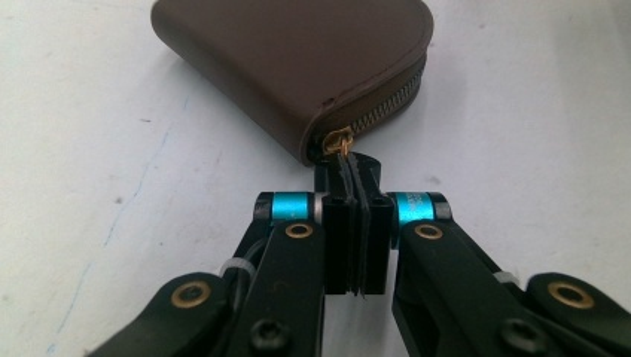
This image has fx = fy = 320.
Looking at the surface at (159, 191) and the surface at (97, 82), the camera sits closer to the surface at (159, 191).
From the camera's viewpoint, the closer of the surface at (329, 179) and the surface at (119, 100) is the surface at (329, 179).
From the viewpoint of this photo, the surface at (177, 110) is 141 mm away.
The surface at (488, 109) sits 140 mm from the camera.
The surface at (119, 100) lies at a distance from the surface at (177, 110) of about 29 mm.
